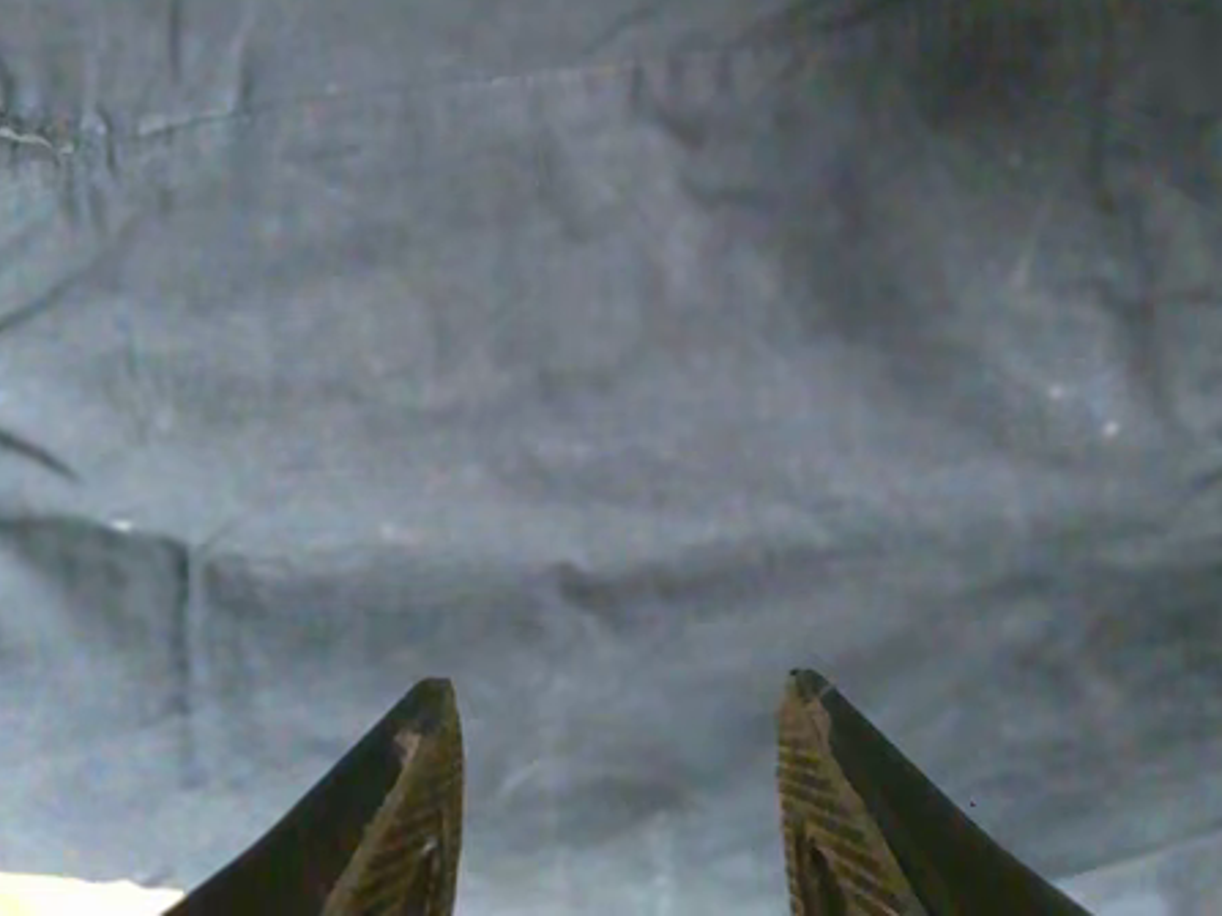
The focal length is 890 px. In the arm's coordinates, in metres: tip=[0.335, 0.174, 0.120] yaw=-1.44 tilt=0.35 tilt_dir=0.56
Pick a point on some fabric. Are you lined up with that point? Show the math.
Fabric: at (600, 324)
Spot straight below the gripper: (693, 503)
Error right in the picture ≈ -0.024 m
Error up in the picture ≈ 0.045 m
Picture right, in the arm's axes = (cos(yaw), sin(yaw)) = (cos(-1.44), sin(-1.44)) = (0.130, -0.991)
Picture up, in the arm's axes = (-sin(yaw), cos(yaw)) = (0.991, 0.130)
Move = error right × picture right + error up × picture up = -0.024 × (0.130, -0.991) + 0.045 × (0.991, 0.130) = (0.041, 0.030) m
New position = tip + move = (0.335, 0.174) + (0.041, 0.030) = (0.376, 0.204) m
Length of the move = √(0.041² + 0.030²) = 0.051 m
Lined up (within 0.02 m)? 0.051 ≥ 0.02, so no
